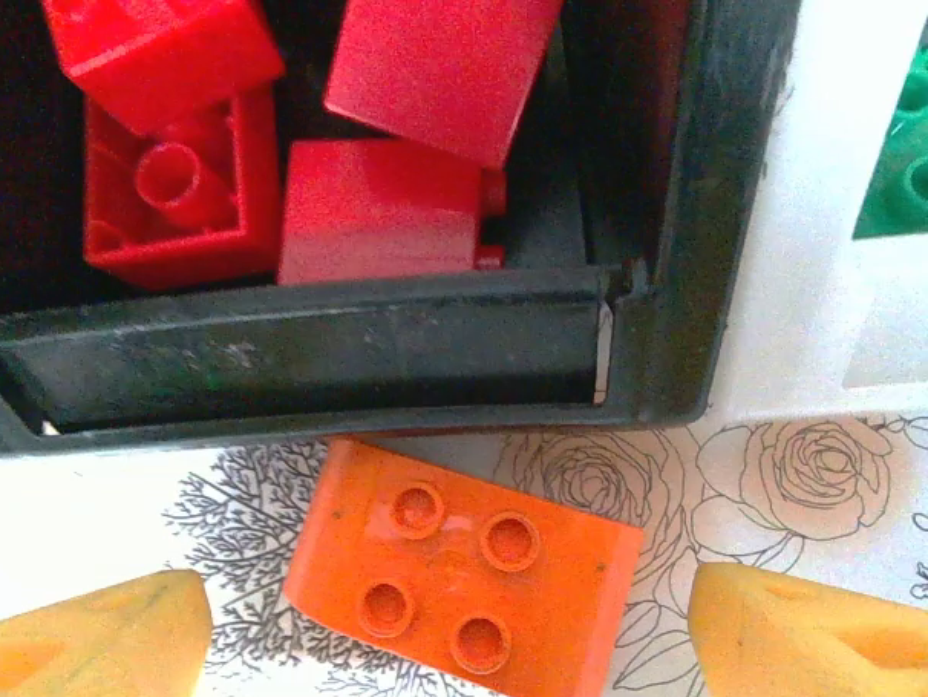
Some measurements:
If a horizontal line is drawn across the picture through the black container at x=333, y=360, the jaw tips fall below it.
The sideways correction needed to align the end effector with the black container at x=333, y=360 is 1.7 cm left.
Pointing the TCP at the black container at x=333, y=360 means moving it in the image up.
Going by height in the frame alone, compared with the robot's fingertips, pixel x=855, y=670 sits lower.
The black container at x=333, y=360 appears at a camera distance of 8.7 cm.
